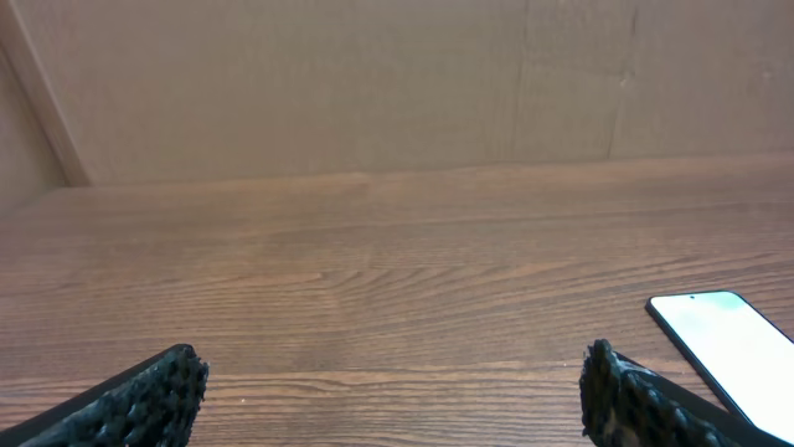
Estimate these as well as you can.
Along the approach vector, what's the offset from the TCP to the phone at (735, 347) (cm)? Just the number. 15
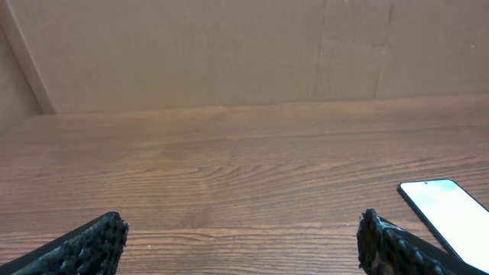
Along the approach vector, what's the offset from the TCP to the phone at (451, 212) (cm)? Just the number. 15
